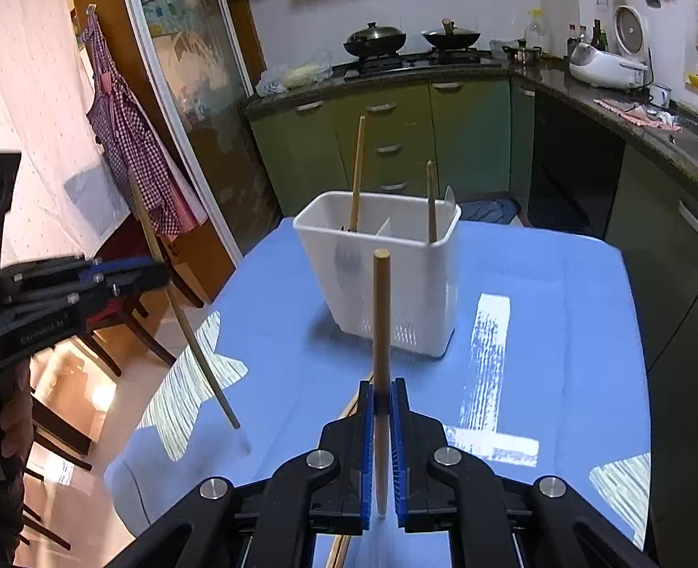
Q: Which one is more distant from the lens: the white plastic utensil holder located at [401, 290] or the blue tablecloth located at [560, 301]?
A: the blue tablecloth
Q: If I'm looking through this camera, how far away is the paler wooden chopstick located at [382, 323]? No need to be exact.
A: 4 inches
Q: Measure the straight-line distance from the blue tablecloth located at [560, 301] to the white plastic utensil holder located at [401, 290]. No need to be exact.
A: 9 inches
Q: Is it the case that the spot at pixel [423, 181] lies farther from the camera than the spot at pixel [612, 149]? True or false?
A: true
